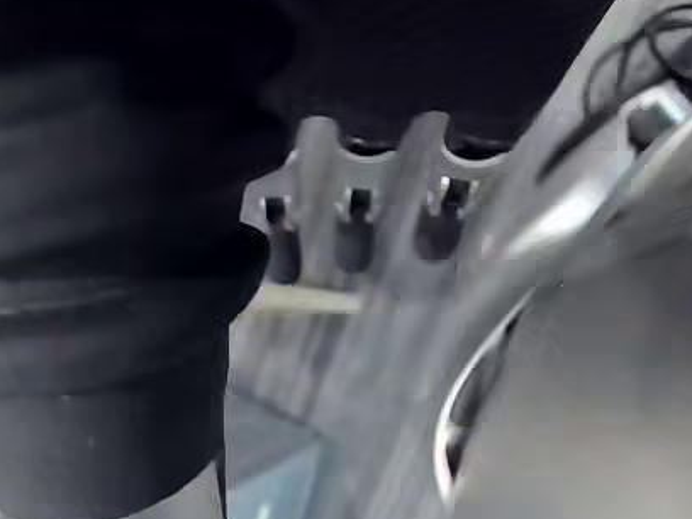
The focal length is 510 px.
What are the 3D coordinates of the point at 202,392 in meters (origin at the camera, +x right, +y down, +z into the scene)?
(-0.020, 0.018, 0.069)

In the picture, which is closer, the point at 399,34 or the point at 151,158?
the point at 151,158

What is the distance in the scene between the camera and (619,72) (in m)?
0.541

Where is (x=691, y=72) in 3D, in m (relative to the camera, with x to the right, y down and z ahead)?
(0.323, -0.174, 0.510)

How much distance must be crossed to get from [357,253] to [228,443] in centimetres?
46.2

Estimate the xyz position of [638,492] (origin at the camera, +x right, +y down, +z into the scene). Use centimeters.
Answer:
(8.8, 7.0, 15.1)

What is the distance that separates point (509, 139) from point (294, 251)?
0.086 m

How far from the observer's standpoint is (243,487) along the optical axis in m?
0.505

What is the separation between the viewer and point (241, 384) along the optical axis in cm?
74.8

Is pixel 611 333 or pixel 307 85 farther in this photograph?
pixel 611 333

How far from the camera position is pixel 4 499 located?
6.1cm

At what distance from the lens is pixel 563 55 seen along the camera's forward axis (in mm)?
91

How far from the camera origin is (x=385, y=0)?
0.065 m

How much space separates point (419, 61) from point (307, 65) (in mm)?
22

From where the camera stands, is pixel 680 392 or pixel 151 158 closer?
pixel 151 158

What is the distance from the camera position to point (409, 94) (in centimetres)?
8.9

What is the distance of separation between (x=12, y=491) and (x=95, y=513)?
10mm

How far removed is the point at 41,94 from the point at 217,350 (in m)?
0.037

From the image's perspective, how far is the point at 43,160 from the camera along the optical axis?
4.6 cm

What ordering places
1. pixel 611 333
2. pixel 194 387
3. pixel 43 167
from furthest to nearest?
pixel 611 333 > pixel 194 387 > pixel 43 167

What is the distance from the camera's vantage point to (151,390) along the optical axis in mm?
61

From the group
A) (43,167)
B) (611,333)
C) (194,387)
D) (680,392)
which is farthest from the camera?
(611,333)

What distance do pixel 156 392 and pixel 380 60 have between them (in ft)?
0.180
